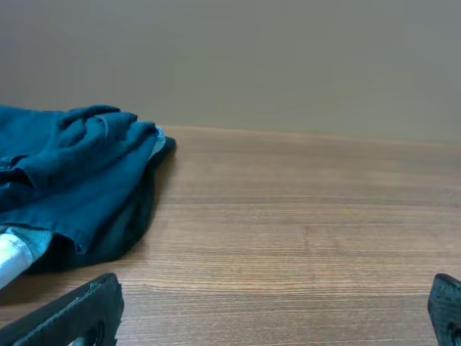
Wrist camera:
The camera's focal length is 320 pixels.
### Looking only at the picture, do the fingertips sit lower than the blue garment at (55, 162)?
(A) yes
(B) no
(A) yes

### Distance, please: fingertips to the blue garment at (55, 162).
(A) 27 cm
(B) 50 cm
(A) 27 cm

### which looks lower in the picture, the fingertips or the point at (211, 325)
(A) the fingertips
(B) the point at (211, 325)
(B) the point at (211, 325)

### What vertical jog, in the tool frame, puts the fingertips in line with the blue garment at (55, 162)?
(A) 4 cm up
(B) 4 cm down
(B) 4 cm down

